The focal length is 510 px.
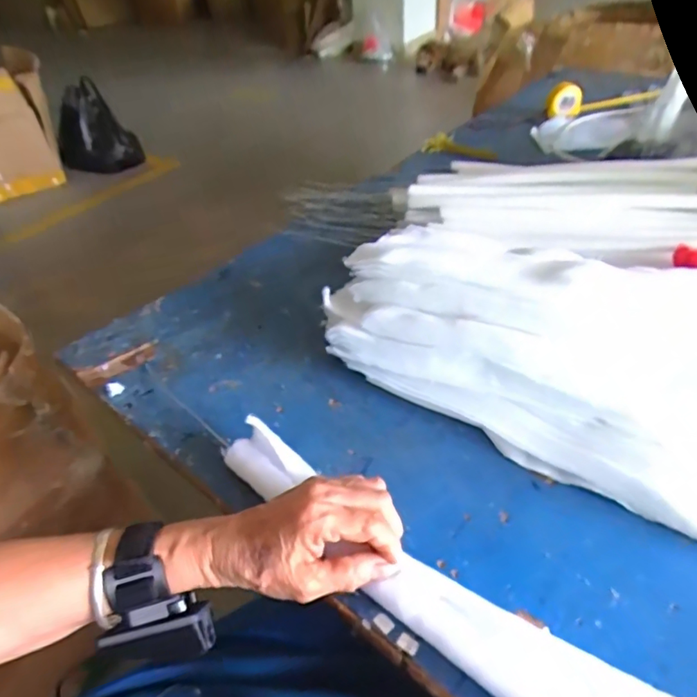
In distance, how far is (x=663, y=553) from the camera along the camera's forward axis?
342 millimetres

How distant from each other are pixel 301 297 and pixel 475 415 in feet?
0.80

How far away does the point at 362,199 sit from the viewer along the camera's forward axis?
25.94 inches

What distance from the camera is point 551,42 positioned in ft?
3.76

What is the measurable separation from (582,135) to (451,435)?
641mm

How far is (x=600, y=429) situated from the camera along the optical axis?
1.204 ft

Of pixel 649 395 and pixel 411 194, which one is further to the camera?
pixel 411 194

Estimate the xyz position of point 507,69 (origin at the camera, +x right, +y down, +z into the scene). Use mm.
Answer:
(374, -657, 1189)

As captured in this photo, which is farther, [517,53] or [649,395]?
[517,53]

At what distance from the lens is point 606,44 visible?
1.09m

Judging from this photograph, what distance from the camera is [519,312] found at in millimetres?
379

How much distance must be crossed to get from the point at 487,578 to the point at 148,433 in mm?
302

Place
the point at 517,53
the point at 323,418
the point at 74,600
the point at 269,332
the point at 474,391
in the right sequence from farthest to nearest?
the point at 517,53
the point at 269,332
the point at 323,418
the point at 474,391
the point at 74,600

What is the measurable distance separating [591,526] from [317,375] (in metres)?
0.26

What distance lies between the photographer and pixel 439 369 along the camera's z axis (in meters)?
0.41

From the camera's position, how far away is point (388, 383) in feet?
1.48

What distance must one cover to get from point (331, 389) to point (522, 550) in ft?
0.69

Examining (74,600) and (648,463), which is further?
(648,463)

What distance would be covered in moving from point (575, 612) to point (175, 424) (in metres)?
0.35

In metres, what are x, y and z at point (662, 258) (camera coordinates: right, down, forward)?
(0.301, -0.087, 0.485)

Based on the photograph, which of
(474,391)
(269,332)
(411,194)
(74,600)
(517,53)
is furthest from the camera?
(517,53)

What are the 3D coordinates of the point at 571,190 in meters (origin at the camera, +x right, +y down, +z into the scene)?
(0.253, -0.179, 0.572)

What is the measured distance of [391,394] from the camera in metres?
0.46
